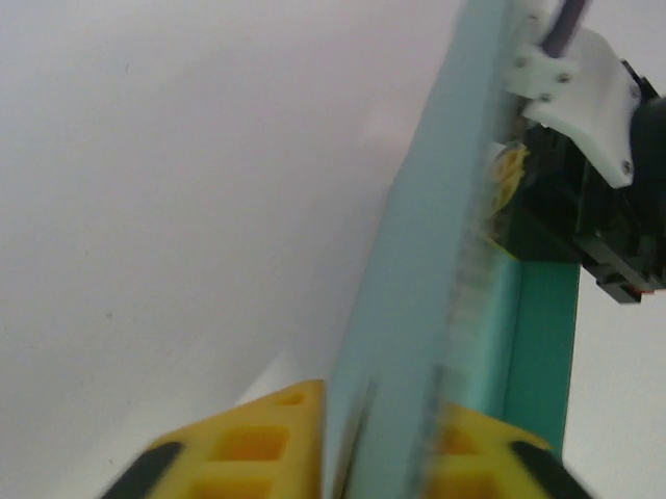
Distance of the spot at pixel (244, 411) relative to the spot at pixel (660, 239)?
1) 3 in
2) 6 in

2

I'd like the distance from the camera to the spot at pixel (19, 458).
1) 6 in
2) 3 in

1

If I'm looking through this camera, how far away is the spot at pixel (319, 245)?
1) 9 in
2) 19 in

1

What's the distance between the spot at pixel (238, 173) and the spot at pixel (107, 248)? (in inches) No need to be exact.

3 in

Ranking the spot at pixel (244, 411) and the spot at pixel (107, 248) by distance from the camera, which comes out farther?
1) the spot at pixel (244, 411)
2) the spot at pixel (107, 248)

2

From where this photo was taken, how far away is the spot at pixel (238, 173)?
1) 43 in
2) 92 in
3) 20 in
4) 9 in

4

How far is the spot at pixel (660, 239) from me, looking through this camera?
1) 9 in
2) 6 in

2

